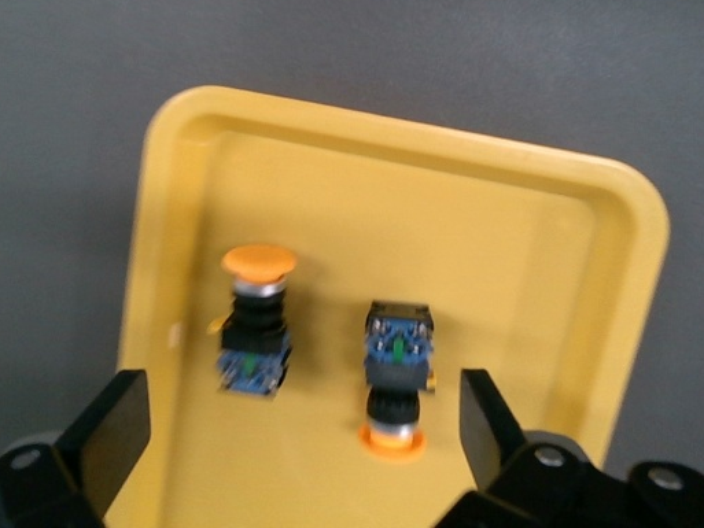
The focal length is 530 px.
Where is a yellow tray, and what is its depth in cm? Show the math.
Location: (531, 246)
Endpoints: (127, 302), (632, 363)
Apparent size = sqrt((632 - 127)^2 + (363 - 302)^2) = 509 px
Real size ≈ 26.8 cm
Distance = focal length * real size / apparent size = 530 * 26.8 / 509 = 27.9 cm
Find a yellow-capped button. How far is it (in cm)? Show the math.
Location: (257, 264)
Endpoints: (223, 264), (295, 264)
Apparent size = 295 - 223 = 72 px
Real size ≈ 3.9 cm
Distance = focal length * real size / apparent size = 530 * 3.9 / 72 = 28.7 cm
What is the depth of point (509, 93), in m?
0.281
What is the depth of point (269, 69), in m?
0.297
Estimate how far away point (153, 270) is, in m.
0.291
